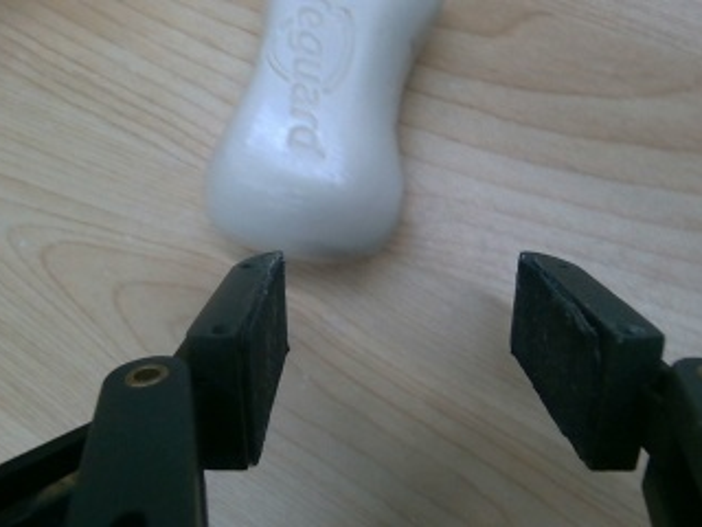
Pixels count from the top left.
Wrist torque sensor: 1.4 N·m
Input: What is the distance between the camera and the white soap bar at column 323, row 121, in cm? Answer in JSON.
Output: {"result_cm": 10.9}
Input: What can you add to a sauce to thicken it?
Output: Cornstarch mixed with cold water
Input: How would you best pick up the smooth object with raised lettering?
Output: Gently, around its narrow middle
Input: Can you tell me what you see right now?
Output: A white bar of soap with a curved shape and embossed letters lies on a light wood-grain surface, with two black gripper fingers in the foreground.
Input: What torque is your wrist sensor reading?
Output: 1.4 N·m
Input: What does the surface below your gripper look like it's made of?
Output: Wood or wood-look laminate
